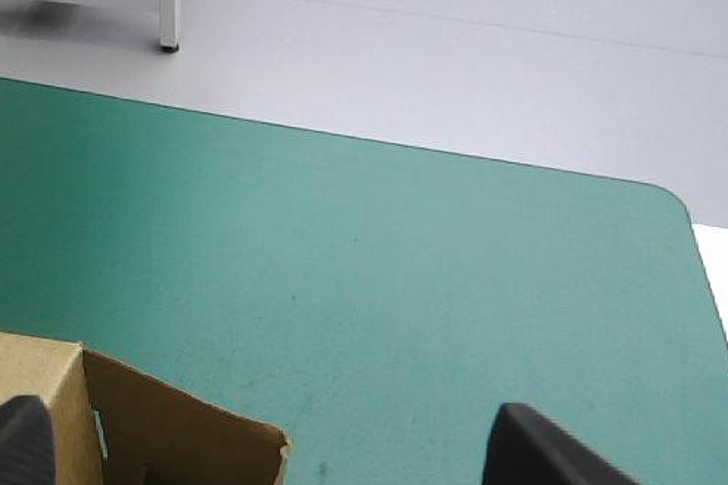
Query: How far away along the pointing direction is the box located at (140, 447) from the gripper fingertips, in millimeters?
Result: 255
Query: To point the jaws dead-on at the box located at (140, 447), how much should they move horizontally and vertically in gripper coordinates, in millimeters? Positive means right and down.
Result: (-73, 179)
